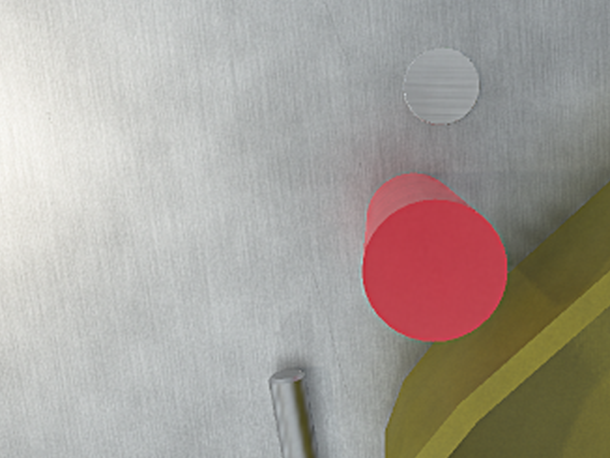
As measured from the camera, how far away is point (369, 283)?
155 millimetres

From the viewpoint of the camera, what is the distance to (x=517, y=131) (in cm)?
23.2

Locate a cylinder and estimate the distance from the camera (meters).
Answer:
(431, 260), 0.153 meters

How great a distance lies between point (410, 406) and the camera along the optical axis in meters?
0.22

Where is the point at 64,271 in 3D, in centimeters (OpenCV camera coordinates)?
(-8.1, 1.5, 25.3)

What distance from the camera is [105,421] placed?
0.849 ft

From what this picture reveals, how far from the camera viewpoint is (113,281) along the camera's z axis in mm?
251

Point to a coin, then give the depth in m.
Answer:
[440, 86], 0.230 m

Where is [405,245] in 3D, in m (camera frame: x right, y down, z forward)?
(0.021, 0.004, 0.153)

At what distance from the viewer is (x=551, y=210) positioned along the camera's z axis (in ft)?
0.77

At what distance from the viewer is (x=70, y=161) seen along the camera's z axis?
0.811 feet

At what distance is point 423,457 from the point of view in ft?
0.61
